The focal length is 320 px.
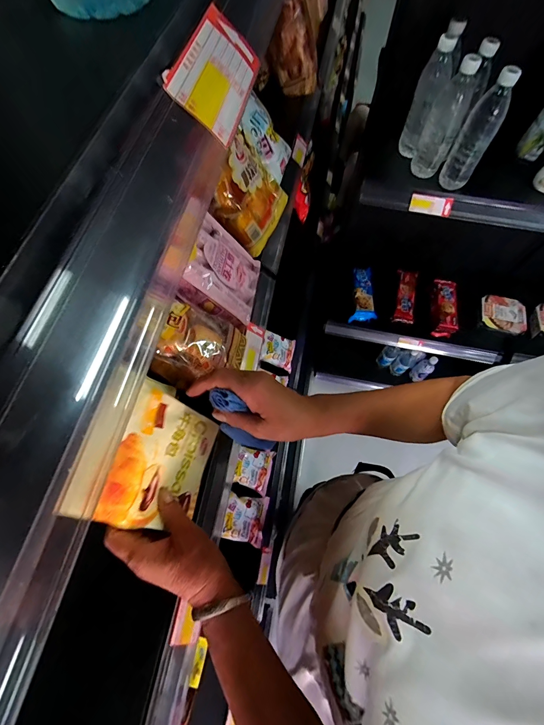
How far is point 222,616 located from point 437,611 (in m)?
0.202

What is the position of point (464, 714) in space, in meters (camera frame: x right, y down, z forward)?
(0.105, 0.191, 0.176)

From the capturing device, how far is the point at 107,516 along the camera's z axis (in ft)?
1.008

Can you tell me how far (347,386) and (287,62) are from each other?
47.60 inches

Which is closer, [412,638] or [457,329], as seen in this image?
[412,638]

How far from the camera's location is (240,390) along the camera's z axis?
0.368 meters

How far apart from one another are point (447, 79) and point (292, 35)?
377mm

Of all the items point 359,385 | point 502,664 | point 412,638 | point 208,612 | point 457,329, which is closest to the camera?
point 502,664

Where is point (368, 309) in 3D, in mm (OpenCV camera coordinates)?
(368, -201, 1233)

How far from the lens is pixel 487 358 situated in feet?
4.121

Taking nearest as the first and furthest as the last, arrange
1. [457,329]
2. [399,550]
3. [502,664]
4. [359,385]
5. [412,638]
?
1. [502,664]
2. [412,638]
3. [399,550]
4. [457,329]
5. [359,385]

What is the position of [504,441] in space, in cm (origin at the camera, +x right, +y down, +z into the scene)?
(15.9, 5.4, 22.1)

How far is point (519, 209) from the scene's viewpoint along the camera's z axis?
2.435ft

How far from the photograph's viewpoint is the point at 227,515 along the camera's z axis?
0.890 meters

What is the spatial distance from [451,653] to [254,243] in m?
0.573

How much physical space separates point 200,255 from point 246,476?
0.687 m

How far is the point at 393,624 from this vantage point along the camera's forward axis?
233 mm

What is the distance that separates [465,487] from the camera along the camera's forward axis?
226 millimetres

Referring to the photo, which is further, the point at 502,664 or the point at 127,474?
the point at 127,474

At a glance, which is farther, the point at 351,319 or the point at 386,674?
the point at 351,319

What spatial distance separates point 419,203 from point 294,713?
914mm

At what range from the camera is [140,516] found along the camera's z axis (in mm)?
340

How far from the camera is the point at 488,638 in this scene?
17.7 centimetres
